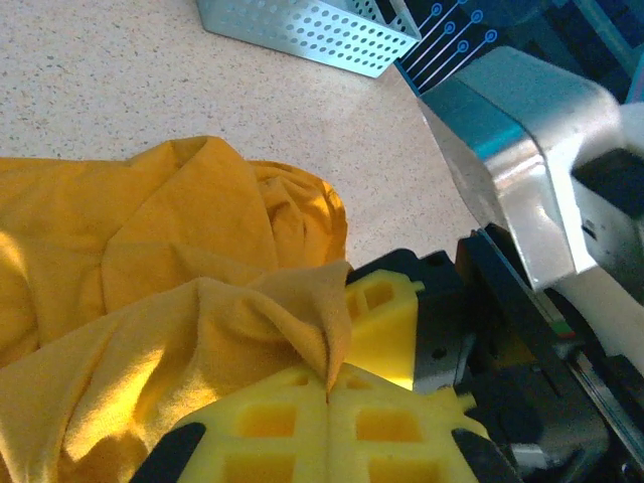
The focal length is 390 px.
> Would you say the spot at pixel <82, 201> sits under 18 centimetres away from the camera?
No
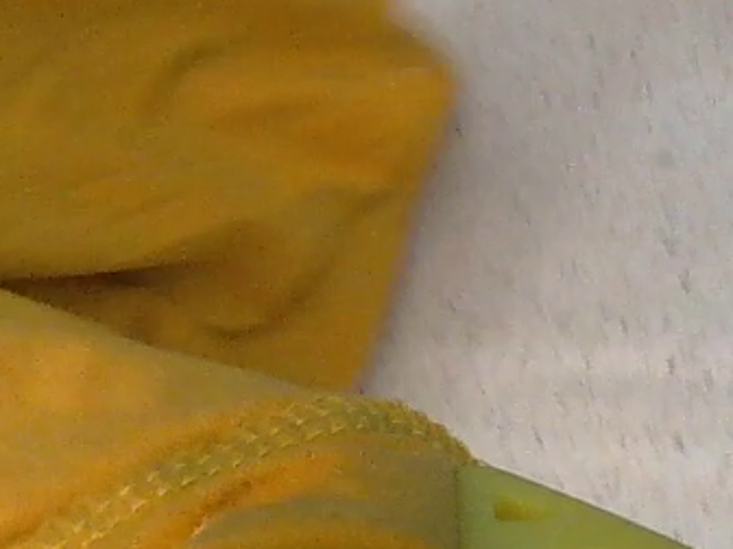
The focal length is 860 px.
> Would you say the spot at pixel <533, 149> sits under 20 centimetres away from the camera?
No
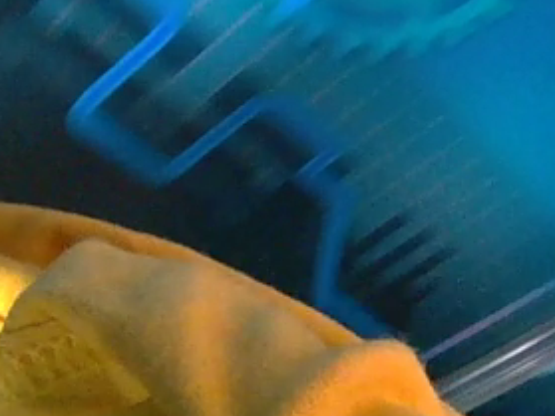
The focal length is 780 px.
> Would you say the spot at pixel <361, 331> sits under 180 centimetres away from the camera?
Yes
